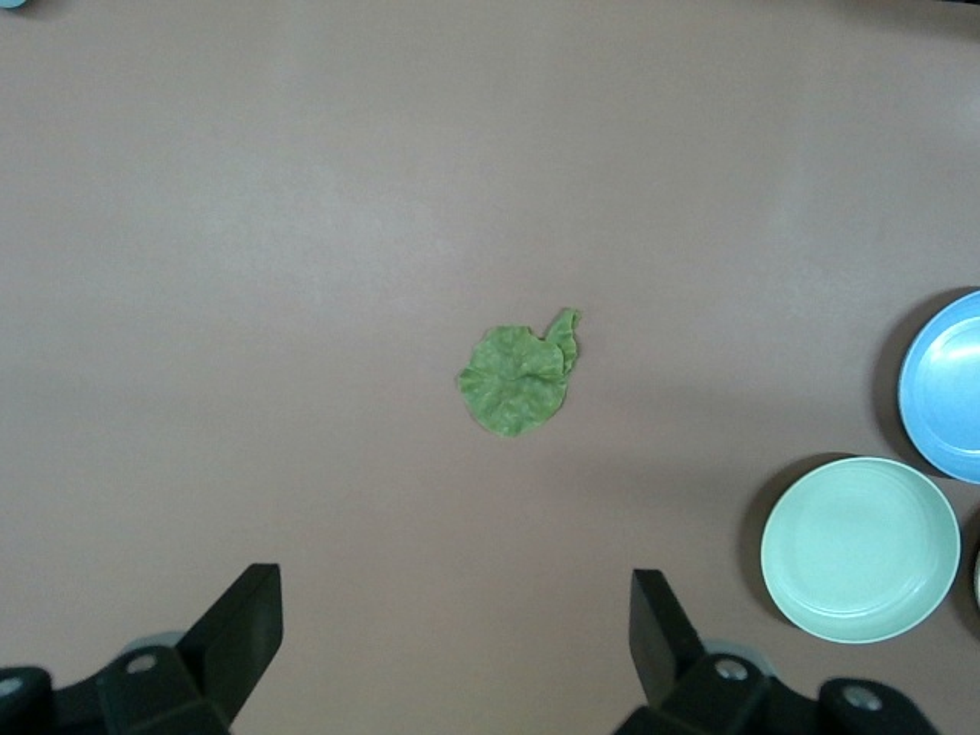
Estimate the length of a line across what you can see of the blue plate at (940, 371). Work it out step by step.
Real span ≈ 15.7 cm
Opposite edges: (939, 313), (939, 469)
Span in pixels = 469 - 313 = 156 px
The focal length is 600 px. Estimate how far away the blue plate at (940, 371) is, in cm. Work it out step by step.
Depth = focal length × real span / span in pixels = 600 × 15.7 / 156 = 60.4 cm
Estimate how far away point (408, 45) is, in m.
0.58
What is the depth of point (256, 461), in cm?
63.6
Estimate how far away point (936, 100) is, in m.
0.57
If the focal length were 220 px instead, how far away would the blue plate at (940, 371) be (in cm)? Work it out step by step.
Depth = focal length × real span / span in pixels = 220 × 15.7 / 156 = 22.1 cm
